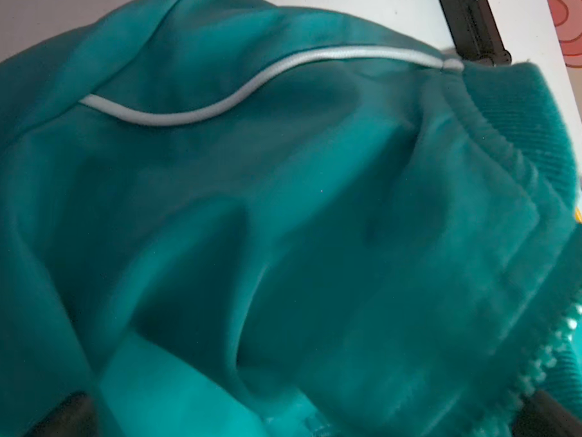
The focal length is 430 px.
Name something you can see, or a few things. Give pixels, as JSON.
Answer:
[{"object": "teal jacket", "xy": [220, 209]}]

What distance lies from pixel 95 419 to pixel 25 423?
24 millimetres

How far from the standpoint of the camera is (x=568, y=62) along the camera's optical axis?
0.658m

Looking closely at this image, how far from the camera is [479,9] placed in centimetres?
45.3

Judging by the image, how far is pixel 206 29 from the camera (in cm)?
14.5

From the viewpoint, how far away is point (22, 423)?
0.112m

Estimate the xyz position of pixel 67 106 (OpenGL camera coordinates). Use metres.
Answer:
(-0.071, 0.034, -0.138)

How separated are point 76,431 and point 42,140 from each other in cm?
7.9

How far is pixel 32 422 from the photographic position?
0.111 m

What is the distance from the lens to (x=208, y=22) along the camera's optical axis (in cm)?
14.7

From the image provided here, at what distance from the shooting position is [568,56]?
656 mm

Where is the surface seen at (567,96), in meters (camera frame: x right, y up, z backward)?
(0.394, 0.164, -0.589)

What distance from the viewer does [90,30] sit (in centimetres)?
14.4
